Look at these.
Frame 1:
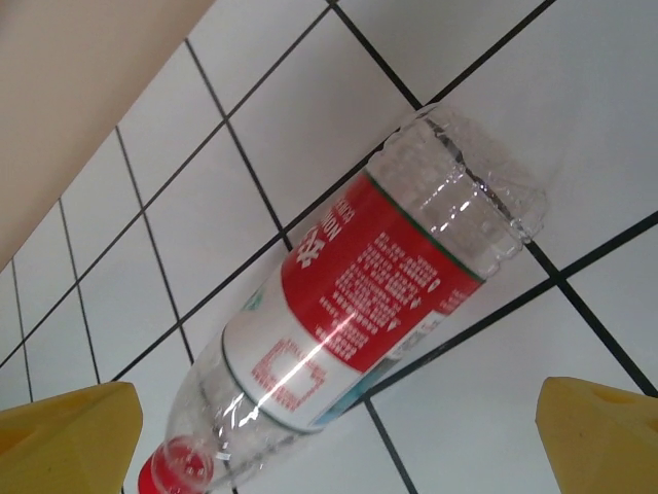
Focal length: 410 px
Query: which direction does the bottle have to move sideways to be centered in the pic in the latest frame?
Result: left
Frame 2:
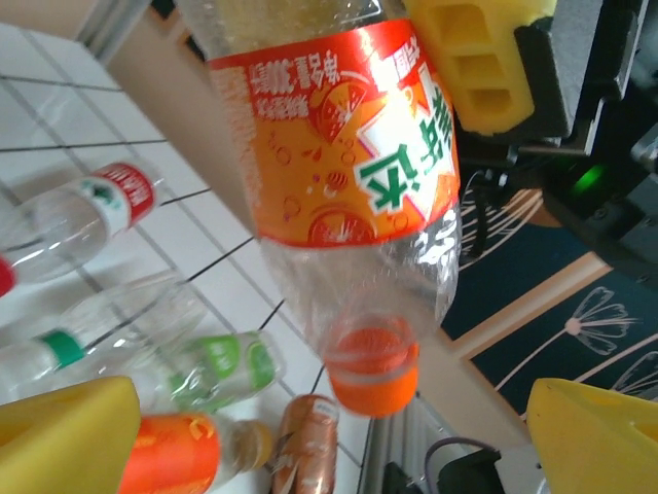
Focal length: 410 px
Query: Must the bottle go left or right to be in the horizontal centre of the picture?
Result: right
